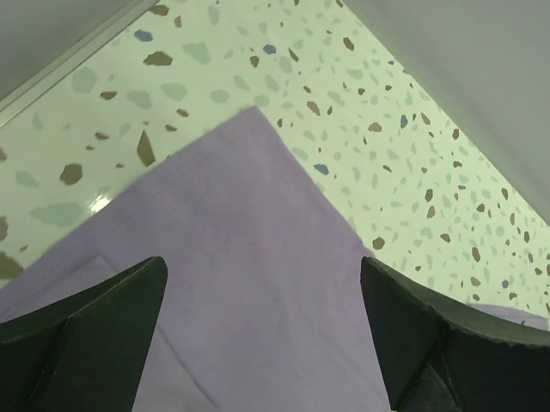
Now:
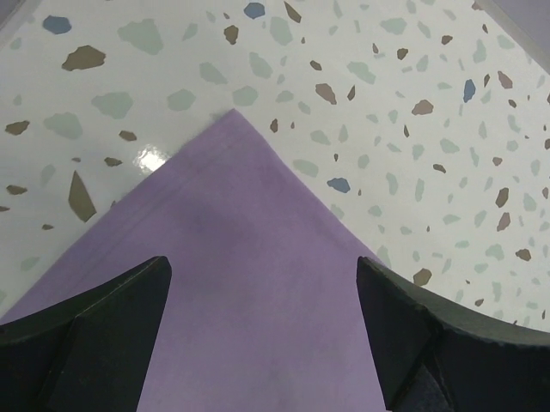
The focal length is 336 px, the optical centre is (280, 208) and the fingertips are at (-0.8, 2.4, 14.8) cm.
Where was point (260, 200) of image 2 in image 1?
[269, 170]
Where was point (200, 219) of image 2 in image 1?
[228, 176]
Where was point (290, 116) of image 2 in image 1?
[290, 118]
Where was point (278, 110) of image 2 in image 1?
[283, 113]
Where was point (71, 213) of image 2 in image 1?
[138, 158]
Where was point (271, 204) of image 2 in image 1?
[276, 174]
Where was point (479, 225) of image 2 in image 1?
[414, 211]
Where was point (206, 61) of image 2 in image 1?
[237, 74]
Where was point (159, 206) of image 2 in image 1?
[200, 163]
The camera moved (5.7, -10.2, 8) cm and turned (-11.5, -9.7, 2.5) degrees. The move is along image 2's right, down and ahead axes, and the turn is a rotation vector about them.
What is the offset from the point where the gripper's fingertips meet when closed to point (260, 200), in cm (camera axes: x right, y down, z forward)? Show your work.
Match in image 1: (269, 170)
Lens distortion: small
With the camera's turn undone = (269, 170) rotated by (11.5, 9.7, -2.5) degrees = (324, 98)
Shift in y = 98 - 200 = -102 px
Pixels from centre = 98 - 208 = -110 px
Depth = (focal length * move down - pixels from centre * move ahead) / shift = (336 * (-10.2) - (-110) * 8) / (-102) = (-3427.2 - (-880)) / (-102) = -2547.2 / (-102) = 25.0 cm
Right of the camera = (x - centre x) * depth / focal length = (260 - 280) * 25.0 / 336 = -1.5 cm
Down from the camera = (y - centre y) * depth / focal length = (200 - 208) * 25.0 / 336 = -0.6 cm
Offset = (right, down, depth) - fingertips = (-1.5, -0.6, 25.0) - (-0.8, 2.4, 14.8) = (-0.7, -3.0, 10.2) cm
Between the fingers? no
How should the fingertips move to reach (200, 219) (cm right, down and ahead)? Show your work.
Match in image 1: (228, 176)
Lens distortion: small
With the camera's turn undone = (228, 176) rotated by (11.5, 9.7, -2.5) degrees = (282, 108)
Shift in y = 108 - 219 = -111 px
Pixels from centre = 108 - 208 = -100 px
Depth = (focal length * move down - pixels from centre * move ahead) / shift = (336 * (-10.2) - (-100) * 8) / (-111) = (-3427.2 - (-800)) / (-111) = -2627.2 / (-111) = 23.7 cm
Right of the camera = (x - centre x) * depth / focal length = (200 - 280) * 23.7 / 336 = -5.6 cm
Down from the camera = (y - centre y) * depth / focal length = (219 - 208) * 23.7 / 336 = 0.8 cm
Offset = (right, down, depth) - fingertips = (-5.6, 0.8, 23.7) - (-0.8, 2.4, 14.8) = (-4.8, -1.6, 8.9) cm
Between the fingers? no
